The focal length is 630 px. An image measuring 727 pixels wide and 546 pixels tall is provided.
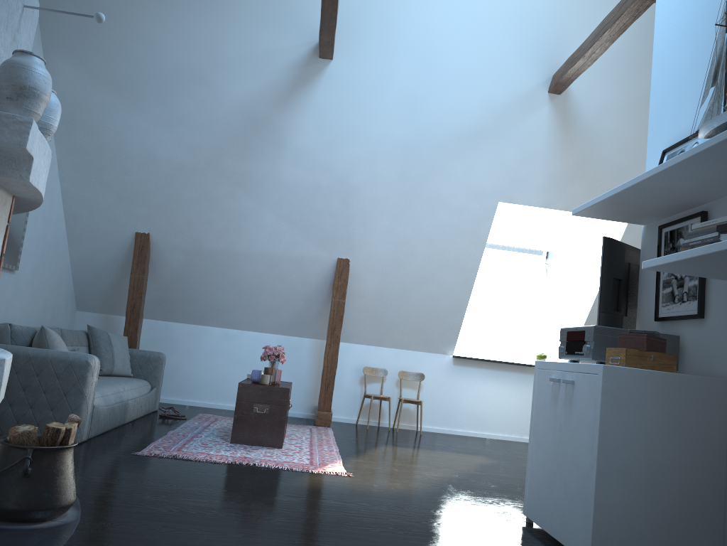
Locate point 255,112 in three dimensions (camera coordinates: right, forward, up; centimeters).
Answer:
(-105, 613, 156)

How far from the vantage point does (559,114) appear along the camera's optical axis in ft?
20.1

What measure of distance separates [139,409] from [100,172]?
8.11 ft

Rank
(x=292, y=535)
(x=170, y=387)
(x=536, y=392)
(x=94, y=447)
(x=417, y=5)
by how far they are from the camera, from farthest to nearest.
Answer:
(x=170, y=387) → (x=417, y=5) → (x=94, y=447) → (x=536, y=392) → (x=292, y=535)

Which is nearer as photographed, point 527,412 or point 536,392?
point 536,392

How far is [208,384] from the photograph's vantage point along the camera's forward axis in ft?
24.7

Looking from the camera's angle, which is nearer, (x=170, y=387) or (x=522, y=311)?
(x=170, y=387)

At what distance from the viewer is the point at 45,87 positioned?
2534 millimetres

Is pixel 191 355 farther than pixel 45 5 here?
Yes

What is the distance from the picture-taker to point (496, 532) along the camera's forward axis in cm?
330

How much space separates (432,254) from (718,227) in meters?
4.47

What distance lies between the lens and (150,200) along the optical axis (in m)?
6.66

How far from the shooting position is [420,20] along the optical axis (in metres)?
5.64

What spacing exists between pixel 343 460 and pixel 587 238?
4458mm

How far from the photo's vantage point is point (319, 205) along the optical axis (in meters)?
6.68

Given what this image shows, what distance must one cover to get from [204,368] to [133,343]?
96 cm

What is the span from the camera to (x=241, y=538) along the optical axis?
2.71 metres

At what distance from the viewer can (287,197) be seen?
6.64 meters

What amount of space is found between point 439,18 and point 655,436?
4.14 m

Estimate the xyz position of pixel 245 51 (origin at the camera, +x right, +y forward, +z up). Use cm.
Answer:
(-109, 581, 204)

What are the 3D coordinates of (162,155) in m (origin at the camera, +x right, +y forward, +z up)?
(-2.04, 6.38, 1.19)

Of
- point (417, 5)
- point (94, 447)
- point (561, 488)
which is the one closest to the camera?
point (561, 488)

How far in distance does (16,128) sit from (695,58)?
3484 millimetres
